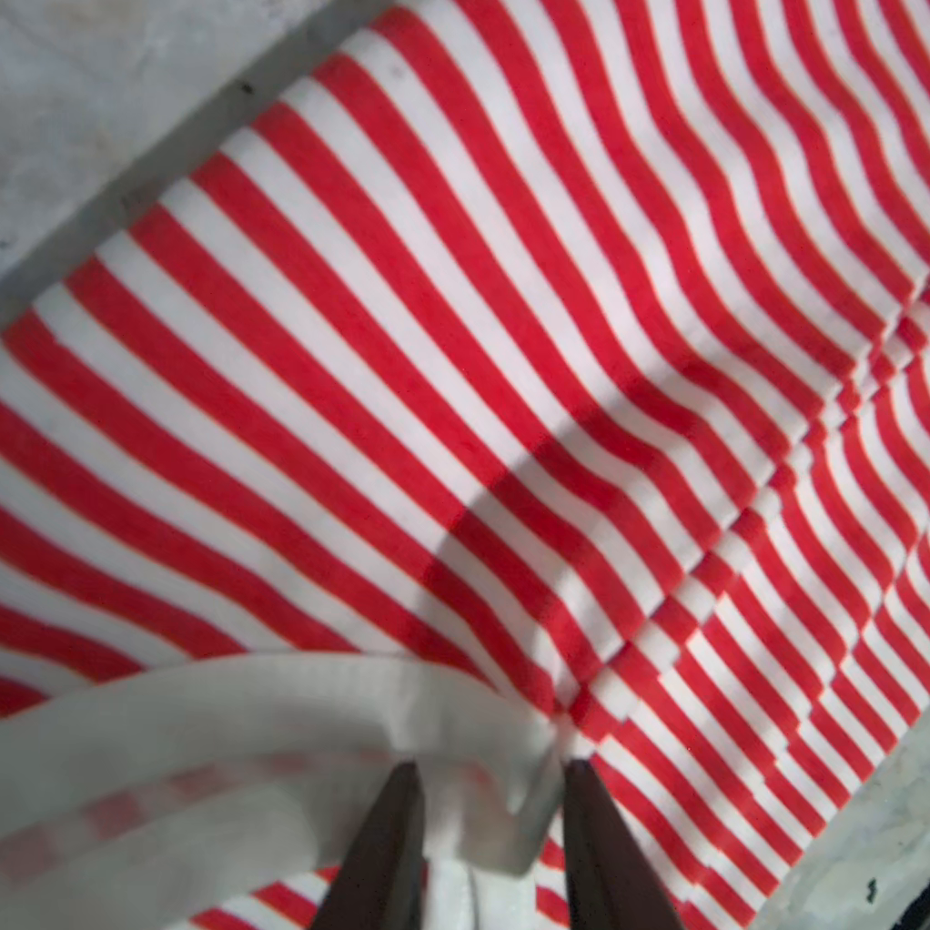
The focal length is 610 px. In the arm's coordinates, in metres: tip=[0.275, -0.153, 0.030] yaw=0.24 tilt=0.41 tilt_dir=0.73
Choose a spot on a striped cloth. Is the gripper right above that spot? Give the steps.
Striped cloth: at (624, 370)
Where the gripper would land: (495, 776)
Gap right in the image ≈ 0.028 m
Gap up in the image ≈ 0.056 m
Image right, in the arm's axes = (cos(yaw), sin(yaw)) = (cos(0.24), sin(0.24)) = (0.971, 0.238)
Image up, in the arm's axes = (-sin(yaw), cos(yaw)) = (-0.238, 0.971)
Move = gap right · image right + gap up · image up = 0.028 · (0.971, 0.238) + 0.056 · (-0.238, 0.971) = (0.014, 0.061) m
Goal = tip + move = (0.275, -0.153) + (0.014, 0.061) = (0.289, -0.092) m
Length of the move = √(0.014² + 0.061²) = 0.063 m
Lined up (within 0.02 m)? 0.063 ≥ 0.02, so no
